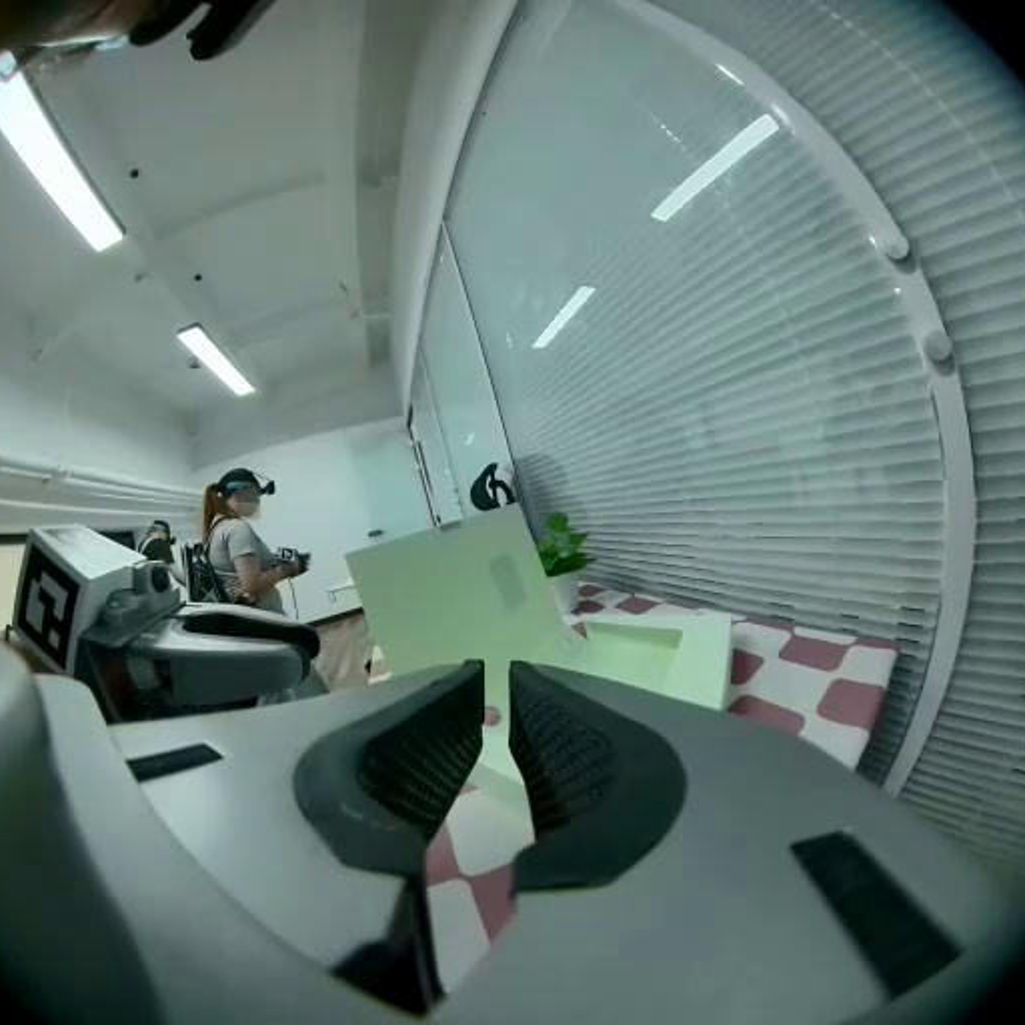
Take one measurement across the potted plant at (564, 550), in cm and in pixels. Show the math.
Physical size ~ 19.3 cm
Opposite edges: (552, 514), (578, 592)
Size in the image = sqrt((578 - 552)**2 + (592 - 514)**2) = 82 px
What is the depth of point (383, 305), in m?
2.926
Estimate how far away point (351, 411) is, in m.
3.720
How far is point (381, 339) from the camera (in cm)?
347.9
